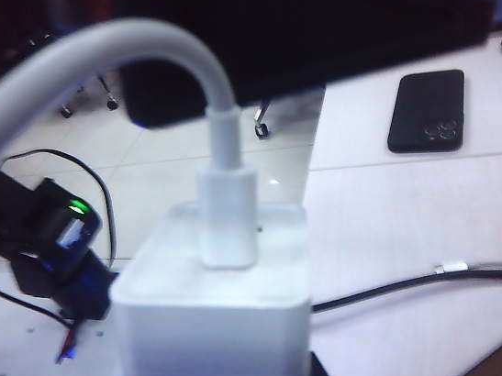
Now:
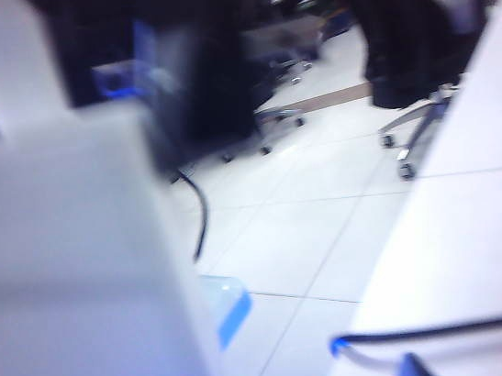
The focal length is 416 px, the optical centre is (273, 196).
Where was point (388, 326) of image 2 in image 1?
[308, 297]
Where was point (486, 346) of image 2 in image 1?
[377, 303]
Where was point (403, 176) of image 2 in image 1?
[259, 135]
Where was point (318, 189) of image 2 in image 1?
[177, 149]
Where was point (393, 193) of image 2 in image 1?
[250, 152]
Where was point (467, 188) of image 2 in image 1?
[347, 181]
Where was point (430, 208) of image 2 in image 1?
[322, 198]
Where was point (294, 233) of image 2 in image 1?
[156, 195]
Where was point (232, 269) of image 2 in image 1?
hidden
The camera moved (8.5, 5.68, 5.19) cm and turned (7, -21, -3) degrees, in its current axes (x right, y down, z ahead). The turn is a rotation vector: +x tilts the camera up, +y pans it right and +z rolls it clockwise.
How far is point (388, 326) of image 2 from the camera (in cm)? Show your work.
Match in image 1: (308, 297)
Lens distortion: small
Without the rotation = (308, 297) rotated by (-7, 21, 3) degrees = (471, 374)
Parallax in x = 471 - 388 = 83 px
Pixels from centre = 471 - 273 = 198 px
Depth = (focal length · move right - pixels from centre · move ahead) / parallax = (416 · 8.5 - 198 · 5.19) / 83 = (3536 - 1027.62) / 83 = 2508.38 / 83 = 30.2 cm
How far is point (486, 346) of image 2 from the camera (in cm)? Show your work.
Match in image 1: (377, 303)
Lens distortion: small
Without the rotation = (377, 303) rotated by (-7, 21, 3) degrees = (566, 397)
Parallax in x = 566 - 486 = 80 px
Pixels from centre = 566 - 273 = 293 px
Depth = (focal length · move right - pixels from centre · move ahead) / parallax = (416 · 8.5 - 293 · 5.19) / 80 = (3536 - 1520.67) / 80 = 2015.33 / 80 = 25.2 cm
